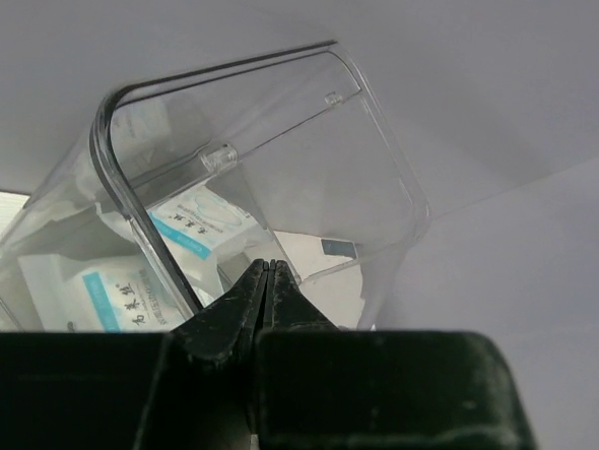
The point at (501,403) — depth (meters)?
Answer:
Its depth is about 0.032 m.
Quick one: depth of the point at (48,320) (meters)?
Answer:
Approximately 0.263 m.
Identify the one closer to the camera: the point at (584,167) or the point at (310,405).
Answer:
The point at (310,405), I think.
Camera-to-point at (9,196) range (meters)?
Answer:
Somewhere near 0.389 m.
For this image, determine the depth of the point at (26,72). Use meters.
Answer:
Depth: 0.257 m.
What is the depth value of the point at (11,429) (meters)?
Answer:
The depth is 0.029 m.
